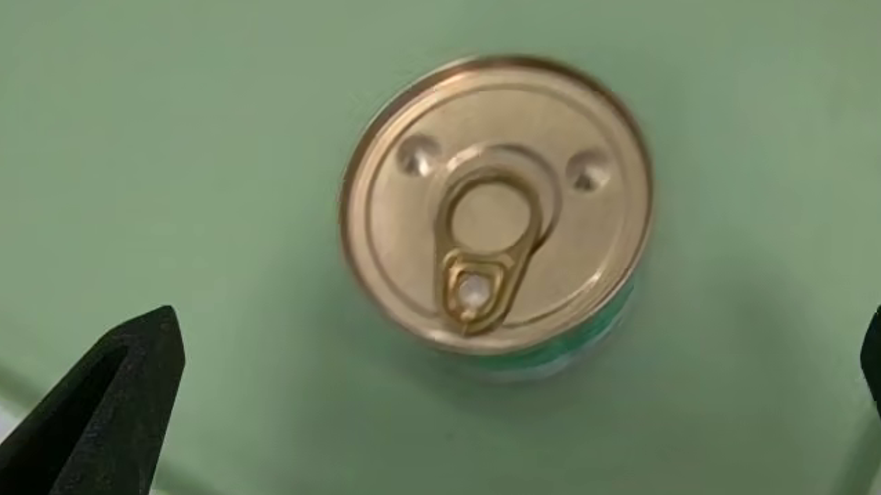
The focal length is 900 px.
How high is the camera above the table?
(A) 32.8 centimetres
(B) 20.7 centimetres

(B) 20.7 centimetres

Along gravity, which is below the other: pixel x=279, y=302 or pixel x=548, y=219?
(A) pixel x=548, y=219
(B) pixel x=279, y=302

(B) pixel x=279, y=302

